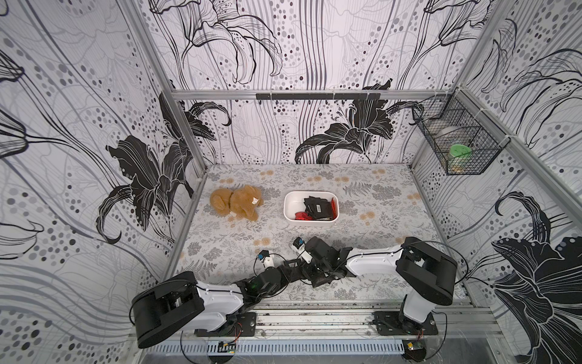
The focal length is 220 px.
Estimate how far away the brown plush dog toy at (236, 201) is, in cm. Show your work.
Opposite edges: (233, 215), (239, 187)
Actual size ≈ 13.3 cm
Size in pixels = √((239 - 233)² + (215 - 187)²) = 29 px
Depth = focal length × actual size / size in pixels = 220 × 13.3 / 29 = 100.9 cm
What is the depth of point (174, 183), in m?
1.000
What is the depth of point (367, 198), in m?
1.099
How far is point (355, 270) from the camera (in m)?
0.620
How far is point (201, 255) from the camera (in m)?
0.920
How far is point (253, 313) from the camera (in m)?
0.778
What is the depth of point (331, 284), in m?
0.839
